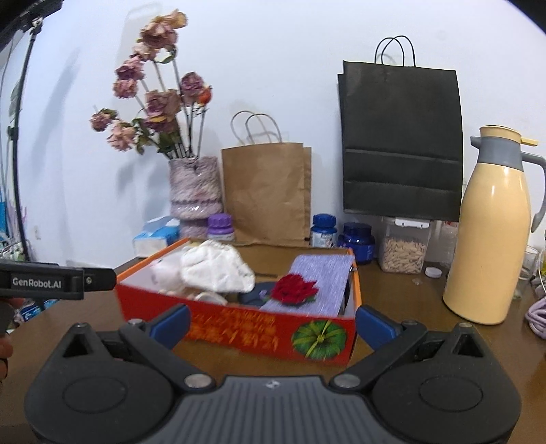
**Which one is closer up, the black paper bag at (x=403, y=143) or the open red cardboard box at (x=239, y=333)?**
the open red cardboard box

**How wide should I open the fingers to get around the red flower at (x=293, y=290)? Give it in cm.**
~5.5 cm

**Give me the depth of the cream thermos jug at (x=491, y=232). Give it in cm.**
~26.5 cm

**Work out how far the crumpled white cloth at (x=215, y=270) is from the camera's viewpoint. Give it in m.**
~0.347 m

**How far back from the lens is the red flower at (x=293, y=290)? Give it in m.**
~0.312 m

